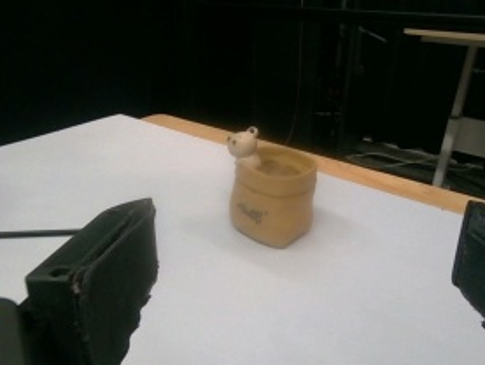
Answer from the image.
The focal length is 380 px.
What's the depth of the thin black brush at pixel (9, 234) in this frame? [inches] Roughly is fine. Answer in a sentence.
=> The thin black brush at pixel (9, 234) appears at a camera distance of 15 in.
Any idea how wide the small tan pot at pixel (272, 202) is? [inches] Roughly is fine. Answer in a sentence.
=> From the image, the width of the small tan pot at pixel (272, 202) is estimated at 3 in.
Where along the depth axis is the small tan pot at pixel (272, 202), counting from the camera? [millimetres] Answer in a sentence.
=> Along the camera's viewing axis, the small tan pot at pixel (272, 202) is 342 mm out.
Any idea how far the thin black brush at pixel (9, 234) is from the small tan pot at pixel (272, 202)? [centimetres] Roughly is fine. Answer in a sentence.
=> The distance separating the thin black brush at pixel (9, 234) and the small tan pot at pixel (272, 202) is roughly 26 cm.
